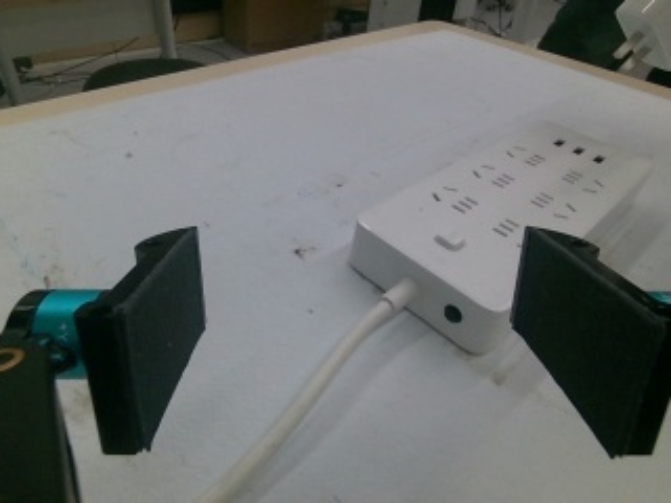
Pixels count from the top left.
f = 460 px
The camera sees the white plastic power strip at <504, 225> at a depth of 0.24 m.
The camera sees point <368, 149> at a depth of 0.35 m.
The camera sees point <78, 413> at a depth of 0.17 m.
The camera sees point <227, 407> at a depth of 0.18 m.
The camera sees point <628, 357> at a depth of 0.07 m.
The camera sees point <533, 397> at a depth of 0.20 m.
